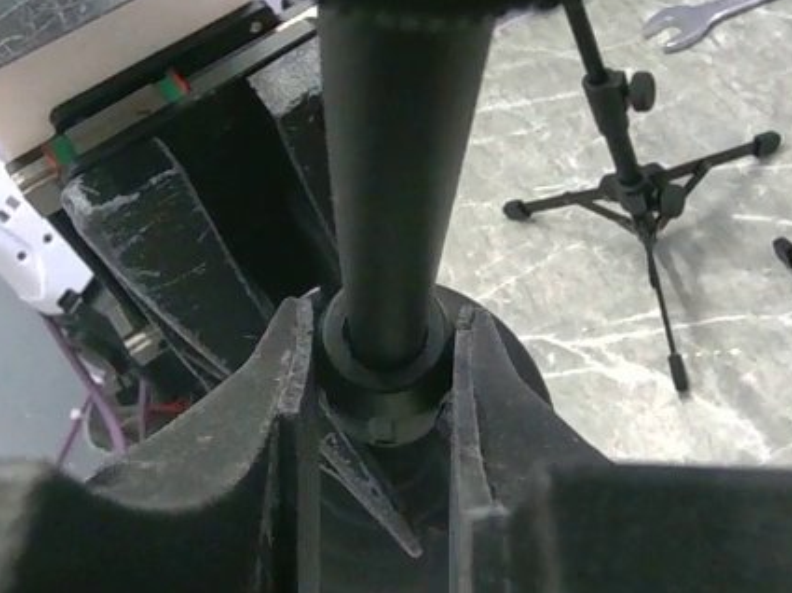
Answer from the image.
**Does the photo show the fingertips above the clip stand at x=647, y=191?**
no

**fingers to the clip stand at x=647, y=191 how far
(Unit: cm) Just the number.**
38.6

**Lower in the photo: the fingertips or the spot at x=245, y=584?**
the spot at x=245, y=584

